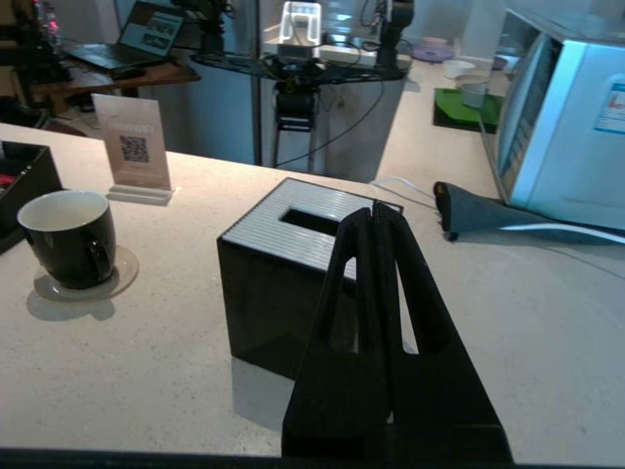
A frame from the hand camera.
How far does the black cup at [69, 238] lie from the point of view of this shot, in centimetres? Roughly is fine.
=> 45
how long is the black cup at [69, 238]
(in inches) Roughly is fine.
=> 5
